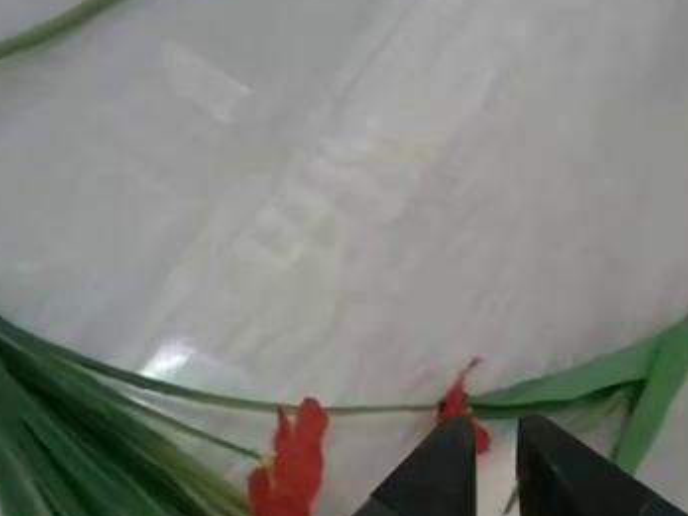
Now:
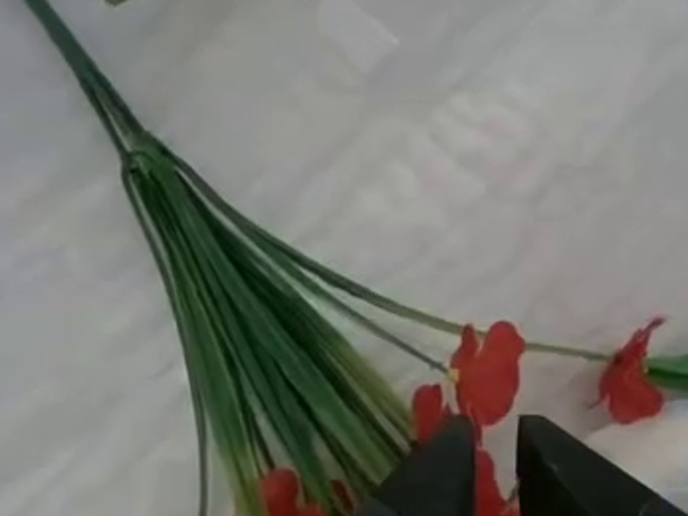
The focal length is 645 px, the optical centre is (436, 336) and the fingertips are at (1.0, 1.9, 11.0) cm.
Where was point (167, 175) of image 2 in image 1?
out of view
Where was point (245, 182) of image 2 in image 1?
[43, 299]
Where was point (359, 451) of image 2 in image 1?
out of view
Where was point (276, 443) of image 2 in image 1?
out of view
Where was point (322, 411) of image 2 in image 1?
out of view
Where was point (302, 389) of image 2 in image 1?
[116, 506]
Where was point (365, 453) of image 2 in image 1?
out of view
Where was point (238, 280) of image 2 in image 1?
[33, 403]
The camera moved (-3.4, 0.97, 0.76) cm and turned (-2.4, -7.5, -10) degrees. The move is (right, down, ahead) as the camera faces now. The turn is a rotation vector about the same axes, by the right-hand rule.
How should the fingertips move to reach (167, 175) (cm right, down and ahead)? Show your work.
Same point in image 1: out of view, so can't triangulate
Estimated depth ≈ 19.9 cm
Right of the camera = (x − centre x) × depth ÷ focal length = (167 − 436) × 19.9 ÷ 645 = -8.3 cm
Down from the camera = (y − centre y) × depth ÷ focal length = (175 − 336) × 19.9 ÷ 645 = -5.0 cm
Offset = (right, down, depth) − fingertips = (-8.3, -5.0, 19.9) − (1.0, 1.9, 11.0) = (-9.3, -6.9, 8.9) cm
Is that point where the fingertips would close? no
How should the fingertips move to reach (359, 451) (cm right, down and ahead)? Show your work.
Same point in image 1: out of view, so can't triangulate
Estimated depth ≈ 19.7 cm
Right of the camera = (x − centre x) × depth ÷ focal length = (359 − 436) × 19.7 ÷ 645 = -2.4 cm
Down from the camera = (y − centre y) × depth ÷ focal length = (451 − 336) × 19.7 ÷ 645 = 3.5 cm
Offset = (right, down, depth) − fingertips = (-2.4, 3.5, 19.7) − (1.0, 1.9, 11.0) = (-3.4, 1.6, 8.7) cm
Is that point where the fingertips would close? no
